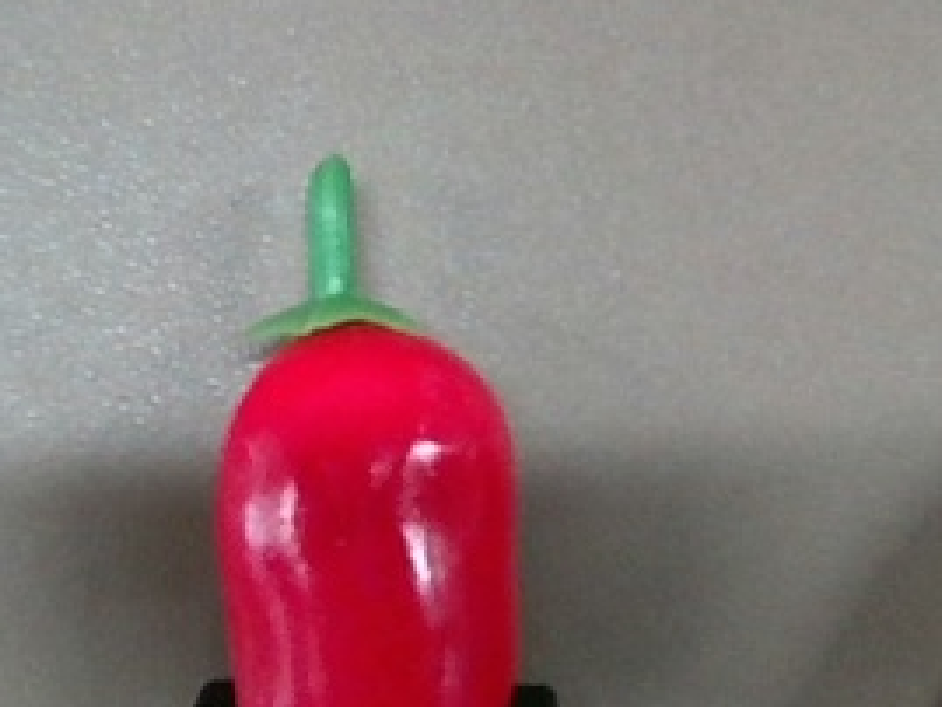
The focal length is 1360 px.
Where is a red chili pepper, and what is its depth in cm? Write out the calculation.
Pixel: (365, 502)
Endpoints: (227, 621), (514, 613)
Apparent span = sqrt((514 - 227)^2 + (621 - 613)^2) = 287 px
Real span: about 2.9 cm
Distance = focal length * real span / apparent span = 1360 * 2.9 / 287 = 13.7 cm
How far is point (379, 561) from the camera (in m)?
0.13
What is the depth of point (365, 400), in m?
0.14
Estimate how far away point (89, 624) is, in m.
0.16
